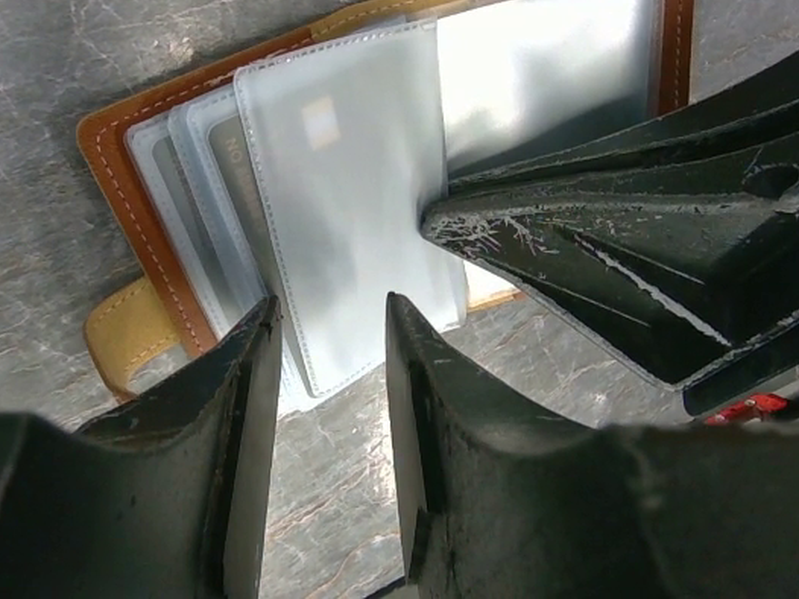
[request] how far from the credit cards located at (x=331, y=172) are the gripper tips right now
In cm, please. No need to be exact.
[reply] 4
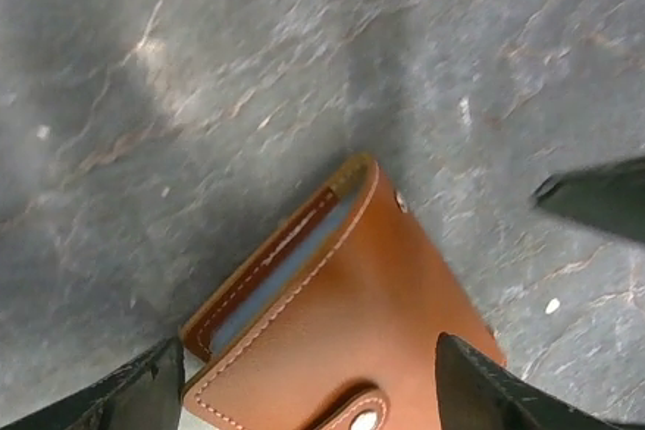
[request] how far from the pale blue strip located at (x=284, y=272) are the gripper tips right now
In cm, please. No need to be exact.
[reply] 2
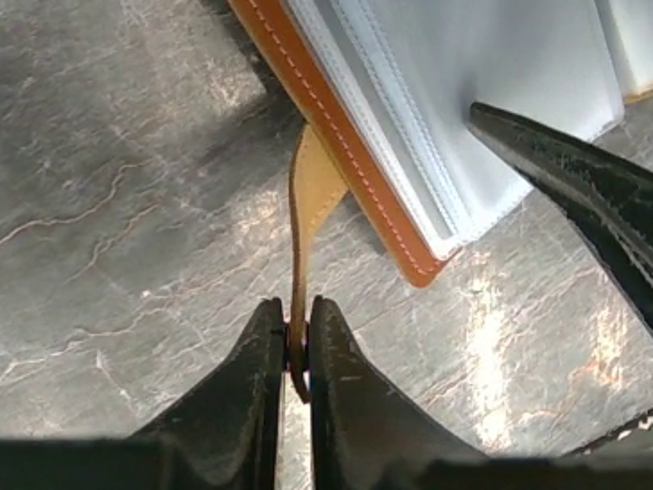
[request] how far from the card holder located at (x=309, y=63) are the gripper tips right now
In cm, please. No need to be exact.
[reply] 5
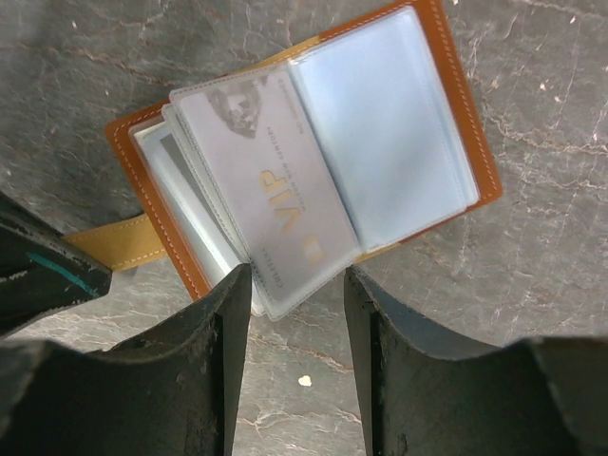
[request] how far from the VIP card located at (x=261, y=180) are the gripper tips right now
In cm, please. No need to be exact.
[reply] 4
